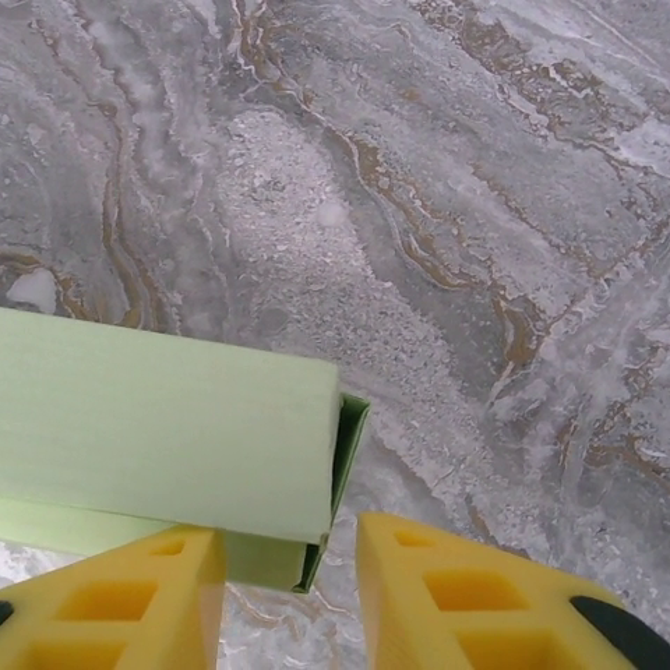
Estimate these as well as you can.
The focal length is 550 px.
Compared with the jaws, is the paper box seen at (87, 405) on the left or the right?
left
